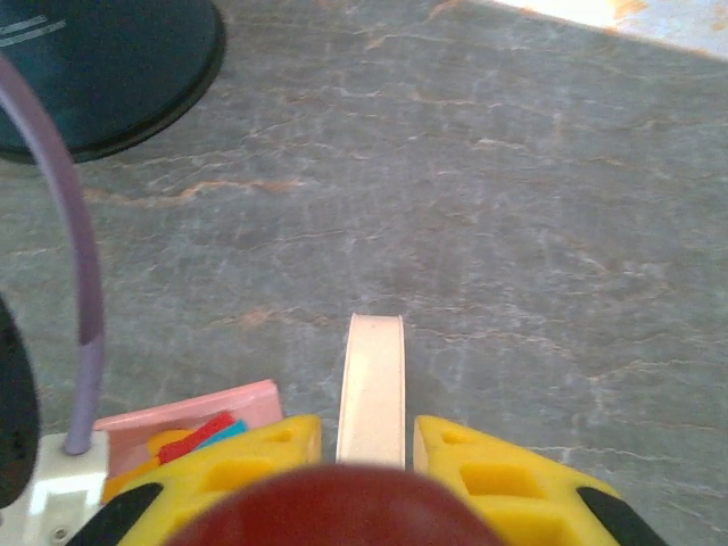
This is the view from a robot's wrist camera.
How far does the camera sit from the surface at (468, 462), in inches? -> 3 in.
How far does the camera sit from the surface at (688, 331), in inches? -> 10 in.
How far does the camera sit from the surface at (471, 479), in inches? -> 3 in.
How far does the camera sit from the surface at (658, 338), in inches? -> 10 in.
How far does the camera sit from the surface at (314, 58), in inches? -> 15 in.
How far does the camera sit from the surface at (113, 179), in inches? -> 13 in.
